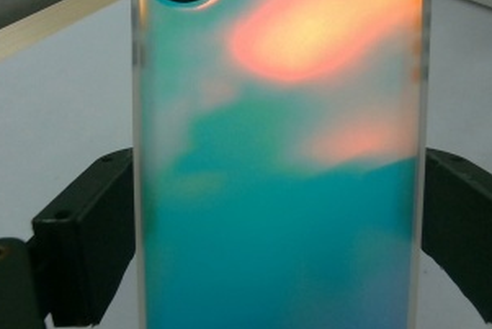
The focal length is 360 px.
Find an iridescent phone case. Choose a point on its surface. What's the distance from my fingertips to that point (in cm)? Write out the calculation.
Where the fingertips would meet: at (279, 162), depth ≈ 11.2 cm
Iridescent phone case: at (278, 76), depth ≈ 7.5 cm
Ahead = object depth − fingertip depth = 7.5 − 11.2 = -3.7 cm
Right of the fingertips ≈ -0.4 cm
Down from the fingertips ≈ -2.0 cm
Straight-line distance = √(ahead² + right² + down²) = √((-3.7)² + (-0.4)² + (-2.0)²) = 4.2 cm
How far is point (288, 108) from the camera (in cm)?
7.6
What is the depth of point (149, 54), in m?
0.07
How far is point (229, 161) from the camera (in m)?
0.08
